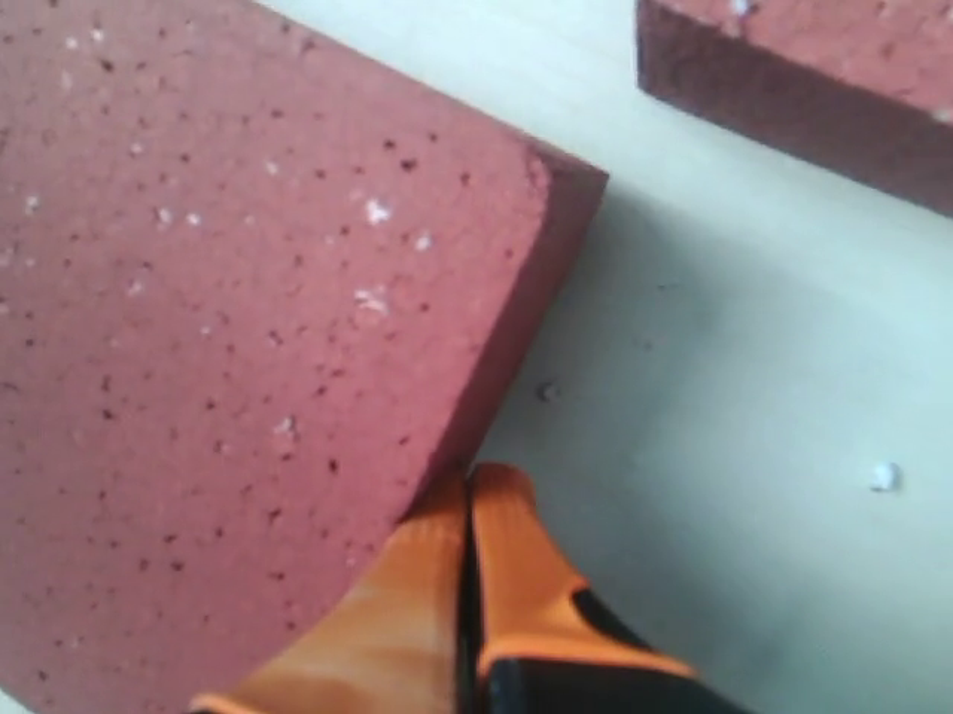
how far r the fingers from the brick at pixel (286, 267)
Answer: Close to 5.2 centimetres.
